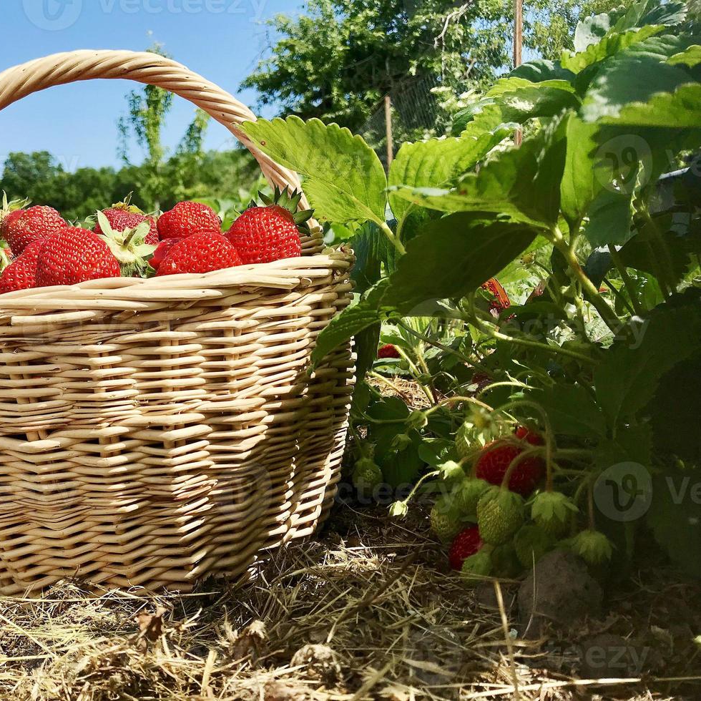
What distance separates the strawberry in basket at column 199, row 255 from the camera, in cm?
Looks like 54.1 centimeters.
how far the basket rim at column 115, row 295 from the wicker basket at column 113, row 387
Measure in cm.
My estimate is 4.6 centimeters.
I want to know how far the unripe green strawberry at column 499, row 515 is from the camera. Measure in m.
Estimated at 0.477 meters.
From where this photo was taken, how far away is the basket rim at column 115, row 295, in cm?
The camera is 48.4 centimeters from the basket rim at column 115, row 295.
